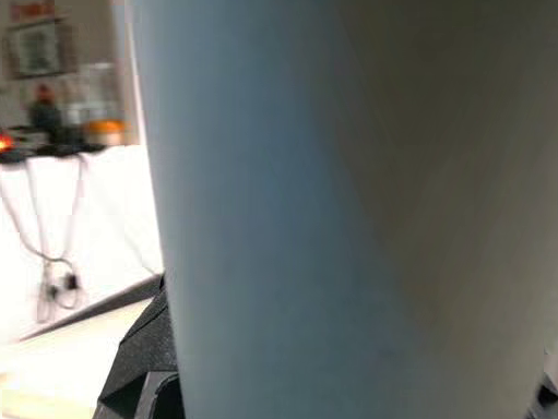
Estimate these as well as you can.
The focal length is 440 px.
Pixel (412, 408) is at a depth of 5.7 centimeters.
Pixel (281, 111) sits 4.6 centimeters from the camera.
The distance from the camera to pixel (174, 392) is 6.8 centimeters.
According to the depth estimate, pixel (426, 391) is 5.6 centimeters from the camera.
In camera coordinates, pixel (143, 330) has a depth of 8.2 centimeters.
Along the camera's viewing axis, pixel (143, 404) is 6.7 centimeters out.
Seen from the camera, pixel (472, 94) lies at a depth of 4.4 centimeters.
